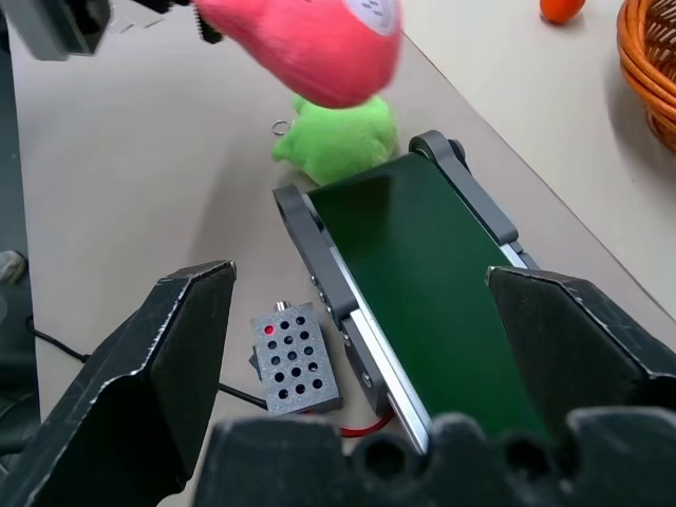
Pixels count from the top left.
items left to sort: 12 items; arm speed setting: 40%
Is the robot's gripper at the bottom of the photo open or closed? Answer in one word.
Open
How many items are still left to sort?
There are 12 items left to sort.
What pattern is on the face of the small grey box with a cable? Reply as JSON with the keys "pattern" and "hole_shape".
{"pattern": "grid of holes", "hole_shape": "round"}
Compute the depth of the conveyor belt located at <423, 275> in camera coordinates. Measure in centimetres.
~22.9 centimetres
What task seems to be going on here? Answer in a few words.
Handling plush toys around a conveyor belt
Estimate how far from the lens the control box located at <295, 358> is. Measure in centimetres.
~24.3 centimetres
